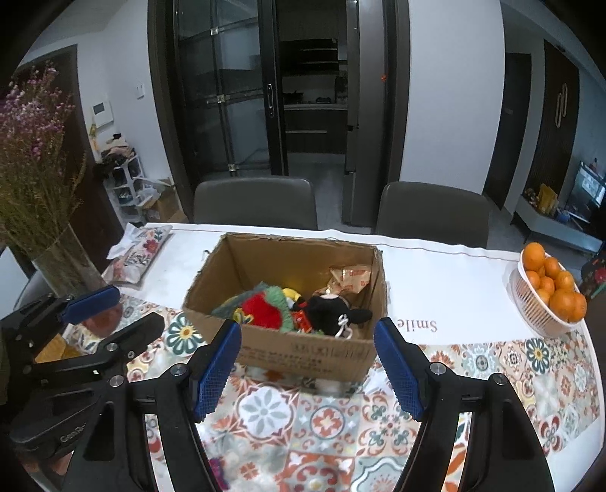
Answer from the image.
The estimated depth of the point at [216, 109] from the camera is 1.204 meters.
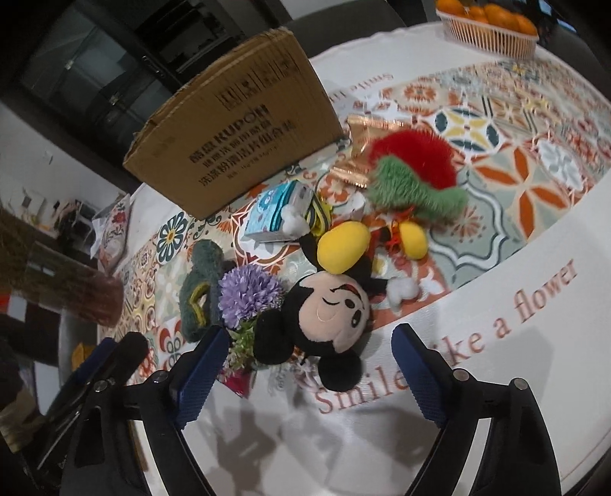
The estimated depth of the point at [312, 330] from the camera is 0.142 meters.
